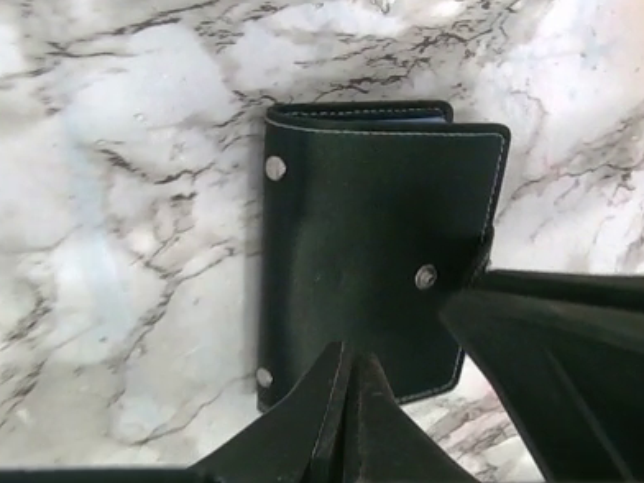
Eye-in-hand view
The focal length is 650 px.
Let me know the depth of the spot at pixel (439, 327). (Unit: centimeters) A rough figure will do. 23 centimeters
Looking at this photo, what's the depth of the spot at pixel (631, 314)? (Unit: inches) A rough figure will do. 6 inches
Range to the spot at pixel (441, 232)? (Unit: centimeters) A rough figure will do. 21 centimeters
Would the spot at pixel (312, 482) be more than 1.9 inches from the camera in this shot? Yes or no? yes
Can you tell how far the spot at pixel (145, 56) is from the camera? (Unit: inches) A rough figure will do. 7 inches
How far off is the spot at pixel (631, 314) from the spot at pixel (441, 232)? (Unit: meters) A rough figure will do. 0.07 meters
